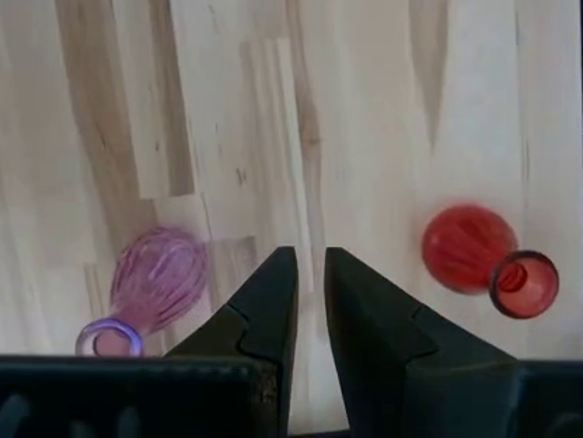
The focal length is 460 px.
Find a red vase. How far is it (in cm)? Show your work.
Pixel: (474, 260)
Edge pixels: (476, 292), (509, 226)
Size in pixels = √((509 − 476)² + (292 − 226)²) = 74 px
Actual size ≈ 5.6 cm
Depth = focal length × actual size / size in pixels = 460 × 5.6 / 74 = 34.8 cm
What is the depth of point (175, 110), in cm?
35.8
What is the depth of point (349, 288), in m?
0.082
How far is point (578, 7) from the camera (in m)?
0.352
